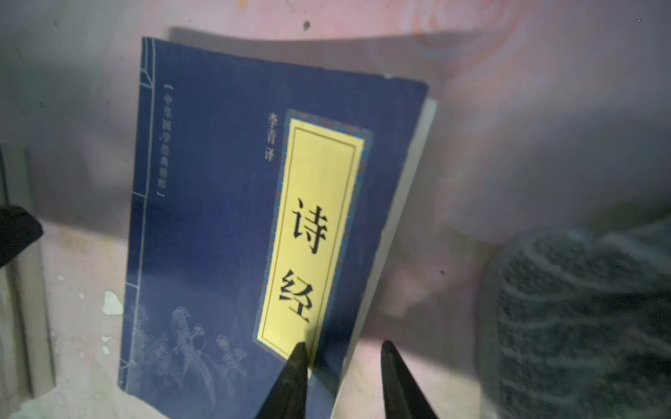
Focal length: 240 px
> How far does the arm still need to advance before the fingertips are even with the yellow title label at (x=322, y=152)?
2.0 centimetres or so.
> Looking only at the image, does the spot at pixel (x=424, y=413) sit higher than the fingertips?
No.
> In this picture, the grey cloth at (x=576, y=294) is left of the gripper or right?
right
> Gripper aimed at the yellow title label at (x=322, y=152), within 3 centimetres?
no
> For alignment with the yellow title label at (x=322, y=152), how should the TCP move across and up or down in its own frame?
Shift 0.5 centimetres left and 6.9 centimetres up.
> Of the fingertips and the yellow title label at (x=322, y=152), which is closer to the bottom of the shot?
The fingertips are closer to the bottom edge than the yellow title label at (x=322, y=152).
